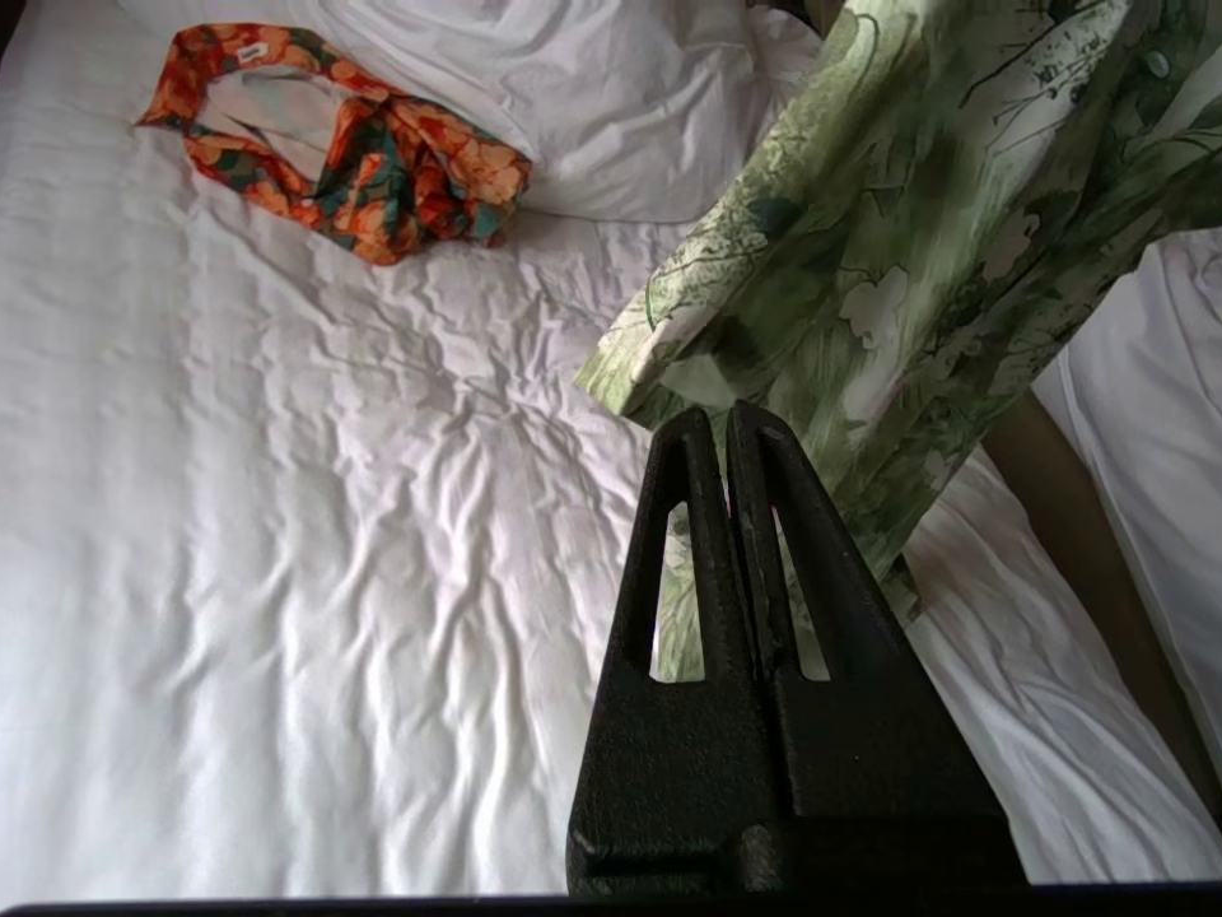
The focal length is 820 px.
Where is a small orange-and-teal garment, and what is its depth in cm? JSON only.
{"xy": [416, 182], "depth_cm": 95.6}
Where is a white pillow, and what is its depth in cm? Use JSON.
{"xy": [620, 87], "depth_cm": 105.3}
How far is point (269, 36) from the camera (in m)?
0.984
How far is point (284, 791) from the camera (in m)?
0.592
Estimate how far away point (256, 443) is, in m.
0.763
